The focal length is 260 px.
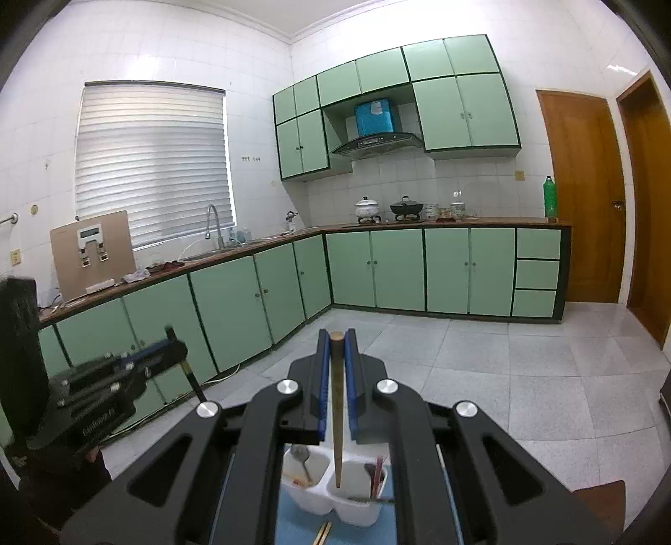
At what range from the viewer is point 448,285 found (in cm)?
187.5

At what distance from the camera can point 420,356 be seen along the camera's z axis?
1.524m

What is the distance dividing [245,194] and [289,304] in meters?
1.133

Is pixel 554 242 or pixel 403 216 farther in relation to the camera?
pixel 403 216

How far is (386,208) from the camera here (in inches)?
99.05

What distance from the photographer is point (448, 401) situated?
1085 millimetres

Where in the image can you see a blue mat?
[293, 528]

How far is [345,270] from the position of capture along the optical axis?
235.5 cm

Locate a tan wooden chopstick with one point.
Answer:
(337, 419)

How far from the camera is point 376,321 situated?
212.2cm

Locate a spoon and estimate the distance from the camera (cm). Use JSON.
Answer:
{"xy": [301, 459], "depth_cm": 30.5}

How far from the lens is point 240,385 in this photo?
4.667ft

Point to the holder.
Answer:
(310, 499)

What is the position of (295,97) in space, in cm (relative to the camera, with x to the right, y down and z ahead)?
(-43.0, -184.0, 218.9)

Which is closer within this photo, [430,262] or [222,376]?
[222,376]

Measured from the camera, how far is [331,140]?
2.258m

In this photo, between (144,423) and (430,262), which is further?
(430,262)

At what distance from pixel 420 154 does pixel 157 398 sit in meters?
2.811

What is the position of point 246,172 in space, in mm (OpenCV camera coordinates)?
(-859, -982, 2223)

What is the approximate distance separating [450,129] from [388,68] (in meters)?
0.770

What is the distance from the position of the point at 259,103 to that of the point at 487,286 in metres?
2.782
